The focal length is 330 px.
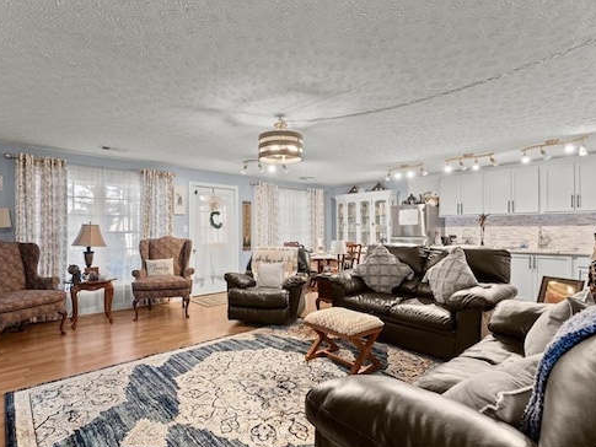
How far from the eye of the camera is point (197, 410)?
212 centimetres

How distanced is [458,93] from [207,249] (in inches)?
190

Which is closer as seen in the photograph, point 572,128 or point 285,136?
point 285,136

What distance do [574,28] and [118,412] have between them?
3506 mm

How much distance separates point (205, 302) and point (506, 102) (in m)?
4.68

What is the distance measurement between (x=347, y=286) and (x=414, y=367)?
45.1 inches

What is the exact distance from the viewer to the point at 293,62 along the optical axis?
2182 millimetres

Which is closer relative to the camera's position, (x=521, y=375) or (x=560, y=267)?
(x=521, y=375)

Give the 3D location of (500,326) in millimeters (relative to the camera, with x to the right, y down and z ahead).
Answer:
(1291, 661, 2211)

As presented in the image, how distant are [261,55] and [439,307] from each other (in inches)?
103

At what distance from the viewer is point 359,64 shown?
2.26 metres

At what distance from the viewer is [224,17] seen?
172 cm

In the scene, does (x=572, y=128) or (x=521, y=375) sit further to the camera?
(x=572, y=128)

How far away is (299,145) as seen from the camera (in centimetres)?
311

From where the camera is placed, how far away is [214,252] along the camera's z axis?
6.34 metres

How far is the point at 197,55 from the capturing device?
6.83 ft

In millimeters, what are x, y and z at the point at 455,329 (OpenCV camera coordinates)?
(1339, 916, 2936)

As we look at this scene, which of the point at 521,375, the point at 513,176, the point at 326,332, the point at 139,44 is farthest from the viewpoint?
the point at 513,176

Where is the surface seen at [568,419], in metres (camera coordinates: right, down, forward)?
(0.52, 0.38, 0.67)

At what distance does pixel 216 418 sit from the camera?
2.04 m

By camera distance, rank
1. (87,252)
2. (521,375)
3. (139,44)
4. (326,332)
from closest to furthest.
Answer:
(521,375) → (139,44) → (326,332) → (87,252)

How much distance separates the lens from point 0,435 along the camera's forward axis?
1.81m

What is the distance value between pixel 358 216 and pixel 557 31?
5.99m
